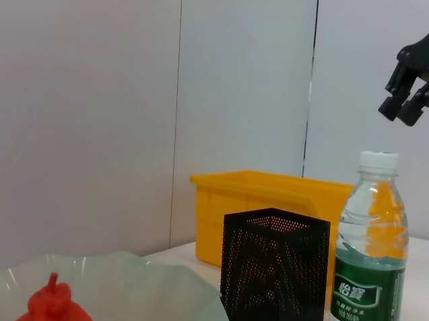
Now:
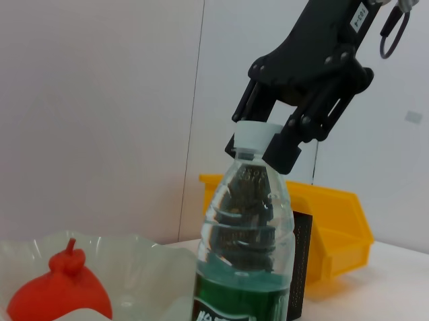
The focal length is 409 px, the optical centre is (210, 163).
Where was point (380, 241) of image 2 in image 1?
hidden
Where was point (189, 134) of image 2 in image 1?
[175, 131]
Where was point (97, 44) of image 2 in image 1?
[67, 36]
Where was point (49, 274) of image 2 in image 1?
[29, 317]
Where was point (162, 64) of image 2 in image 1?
[141, 55]
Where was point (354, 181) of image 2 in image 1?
[346, 168]
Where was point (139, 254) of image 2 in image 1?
[131, 274]
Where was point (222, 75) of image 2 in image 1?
[207, 64]
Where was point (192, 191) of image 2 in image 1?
[181, 192]
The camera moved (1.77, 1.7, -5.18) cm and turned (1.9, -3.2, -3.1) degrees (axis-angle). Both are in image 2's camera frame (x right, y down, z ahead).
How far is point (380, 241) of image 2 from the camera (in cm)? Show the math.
Same point in image 1: hidden, so can't triangulate
Estimated depth ~ 85.3 cm
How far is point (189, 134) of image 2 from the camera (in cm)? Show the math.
Same point in image 1: (175, 131)
Lens distortion: small
Without the rotation = (175, 131) rotated by (-1.9, 3.2, 3.1) degrees = (199, 143)
Disparity in x = 199 - 189 = 10 px
Pixels from centre = 199 - 210 = -11 px
Depth = (focal length * move right - pixels from centre * move ahead) / disparity = (409 * 1.77 - (-11) * (-5.18)) / 10 = (723.93 - 56.98) / 10 = 666.95 / 10 = 66.7 cm
